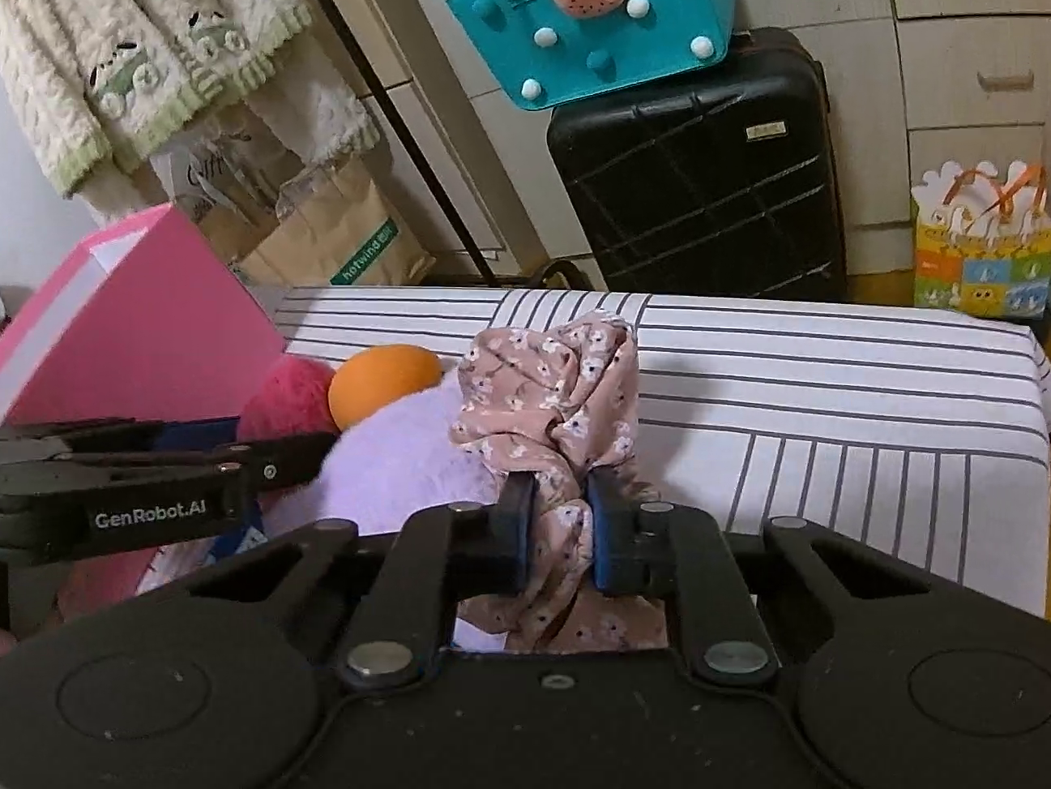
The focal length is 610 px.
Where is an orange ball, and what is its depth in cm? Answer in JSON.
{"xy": [378, 375], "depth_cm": 22.3}
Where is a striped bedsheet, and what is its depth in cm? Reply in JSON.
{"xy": [896, 427], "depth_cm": 16.7}
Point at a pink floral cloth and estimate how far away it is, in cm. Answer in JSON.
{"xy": [549, 405], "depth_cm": 13.9}
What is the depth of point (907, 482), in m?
0.154
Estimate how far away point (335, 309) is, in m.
0.338
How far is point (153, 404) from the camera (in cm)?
25.7
